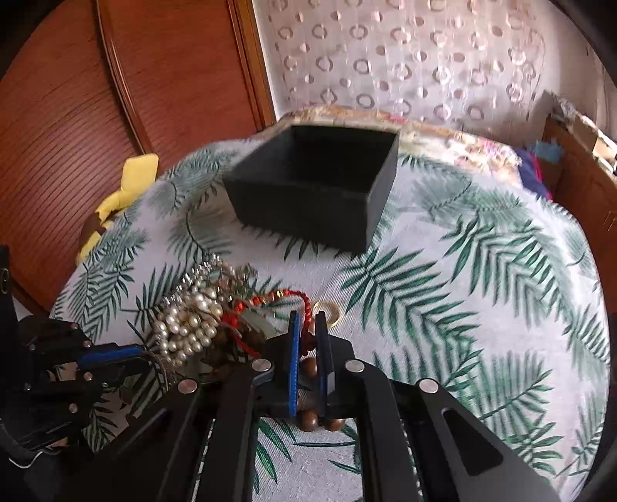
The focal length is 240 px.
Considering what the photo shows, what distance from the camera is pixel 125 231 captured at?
0.274 m

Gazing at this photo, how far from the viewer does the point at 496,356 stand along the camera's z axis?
0.369 feet

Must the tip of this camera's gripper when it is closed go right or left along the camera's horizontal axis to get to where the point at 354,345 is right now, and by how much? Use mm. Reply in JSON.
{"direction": "right", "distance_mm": 29}

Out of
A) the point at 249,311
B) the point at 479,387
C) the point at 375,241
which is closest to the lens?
the point at 479,387

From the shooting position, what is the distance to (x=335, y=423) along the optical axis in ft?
0.335

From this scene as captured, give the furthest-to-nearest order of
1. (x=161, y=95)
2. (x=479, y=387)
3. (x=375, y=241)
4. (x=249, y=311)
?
(x=161, y=95), (x=375, y=241), (x=249, y=311), (x=479, y=387)

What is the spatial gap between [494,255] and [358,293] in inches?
5.19

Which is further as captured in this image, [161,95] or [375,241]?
[161,95]

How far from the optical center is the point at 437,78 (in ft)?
3.948

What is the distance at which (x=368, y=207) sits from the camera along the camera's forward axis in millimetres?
145

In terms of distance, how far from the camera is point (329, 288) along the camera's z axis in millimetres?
170

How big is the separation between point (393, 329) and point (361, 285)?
0.133 feet

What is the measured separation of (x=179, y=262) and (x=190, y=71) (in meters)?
1.024

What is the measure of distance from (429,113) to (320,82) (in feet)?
3.162

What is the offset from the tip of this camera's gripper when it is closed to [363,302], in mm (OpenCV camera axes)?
(37, -8, 29)

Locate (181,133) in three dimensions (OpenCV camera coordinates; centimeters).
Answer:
(-53.8, -54.5, 80.5)

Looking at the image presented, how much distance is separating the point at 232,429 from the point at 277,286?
13.2cm

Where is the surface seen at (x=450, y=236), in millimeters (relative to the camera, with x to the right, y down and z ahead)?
(127, -21, 182)

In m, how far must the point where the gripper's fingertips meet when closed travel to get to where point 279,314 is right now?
0.039

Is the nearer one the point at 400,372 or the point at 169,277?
the point at 400,372

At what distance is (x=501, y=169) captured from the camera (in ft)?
2.369

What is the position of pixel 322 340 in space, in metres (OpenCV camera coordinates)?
(0.007, 0.033, 0.095)

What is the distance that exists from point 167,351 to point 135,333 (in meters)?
0.060

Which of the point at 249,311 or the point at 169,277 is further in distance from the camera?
the point at 169,277

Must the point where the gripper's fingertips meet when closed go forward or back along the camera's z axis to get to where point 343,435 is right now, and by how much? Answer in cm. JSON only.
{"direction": "back", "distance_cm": 2.3}

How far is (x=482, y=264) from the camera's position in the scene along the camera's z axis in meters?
0.159

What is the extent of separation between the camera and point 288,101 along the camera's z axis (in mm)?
1903
